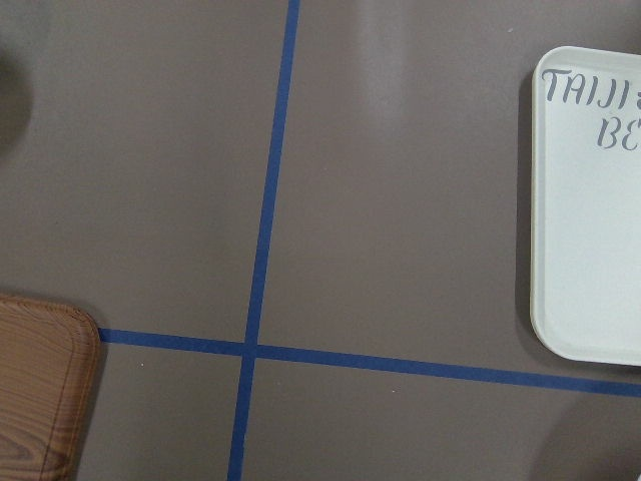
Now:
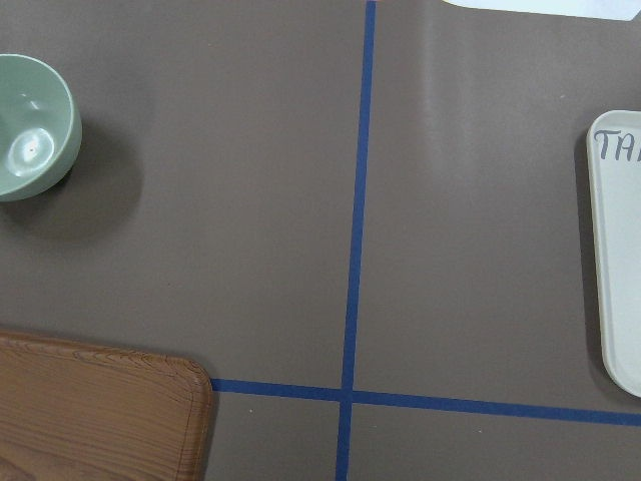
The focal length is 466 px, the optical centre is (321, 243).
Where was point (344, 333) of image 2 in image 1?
[251, 282]
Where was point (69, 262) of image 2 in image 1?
out of view
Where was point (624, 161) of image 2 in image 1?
[572, 104]
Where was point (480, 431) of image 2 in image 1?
[393, 391]
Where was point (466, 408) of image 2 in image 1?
[379, 366]
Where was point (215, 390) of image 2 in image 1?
[104, 341]
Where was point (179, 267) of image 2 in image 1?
[68, 204]
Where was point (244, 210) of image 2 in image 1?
[146, 144]
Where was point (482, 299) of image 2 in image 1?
[405, 249]
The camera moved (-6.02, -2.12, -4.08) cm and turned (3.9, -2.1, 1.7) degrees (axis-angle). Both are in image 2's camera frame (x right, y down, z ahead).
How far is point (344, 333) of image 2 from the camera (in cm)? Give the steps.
Match in image 1: (251, 282)
Lens distortion: small
With the camera's turn undone = (251, 282) rotated by (-3.9, 2.1, -1.7) degrees = (270, 316)
Shift in x = 270 - 344 = -74 px
Pixels from centre = 270 - 321 = -51 px
Depth = (focal length · move right - pixels from centre · move ahead) / shift = (466 · (-6.02) - (-51) · (-4.08)) / (-74) = (-2805.32 - 208.08) / (-74) = -3013.4 / (-74) = 40.7 cm
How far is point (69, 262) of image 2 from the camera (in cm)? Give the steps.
Match in image 1: out of view, so can't triangulate
Estimated depth ≈ 41.8 cm
